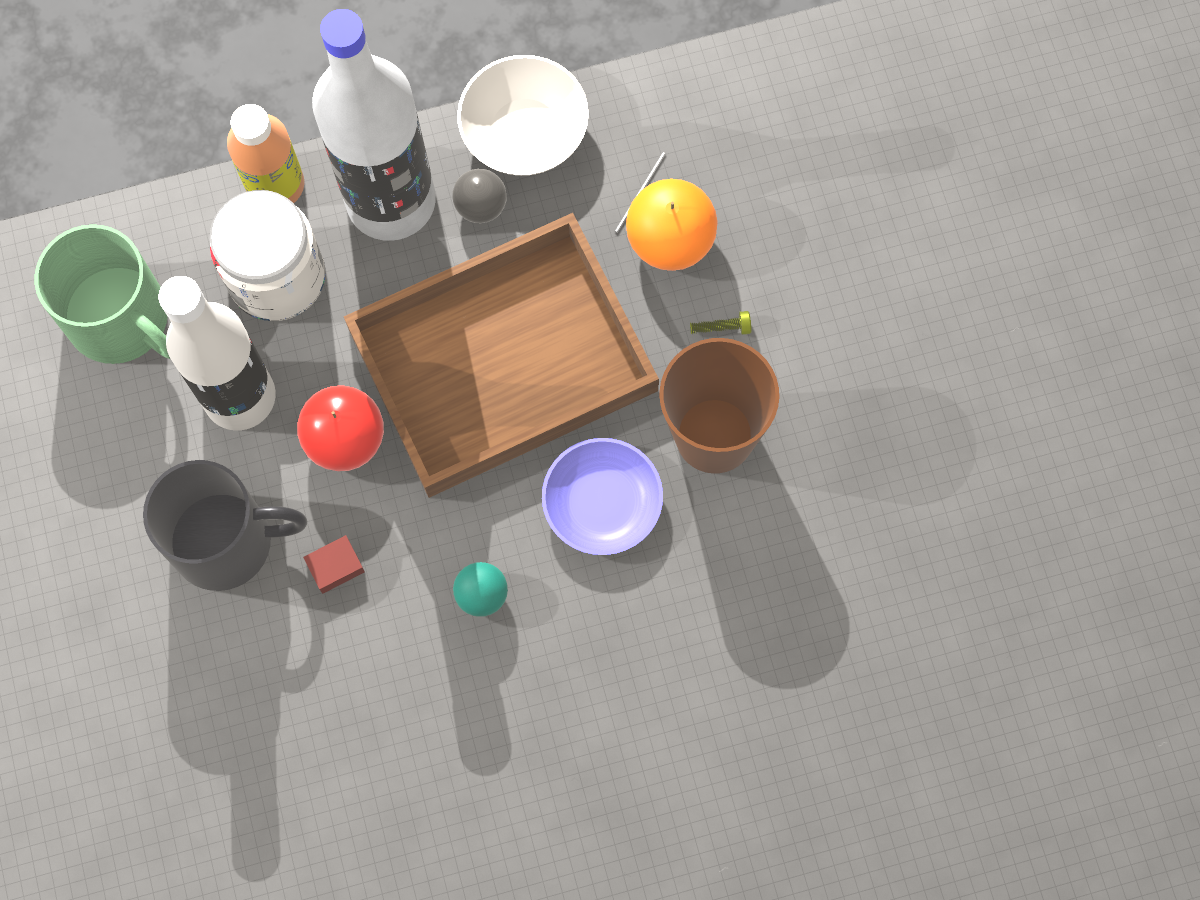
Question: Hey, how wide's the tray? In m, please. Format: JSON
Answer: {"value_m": 0.21}

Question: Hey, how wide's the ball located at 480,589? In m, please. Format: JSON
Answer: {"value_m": 0.04}

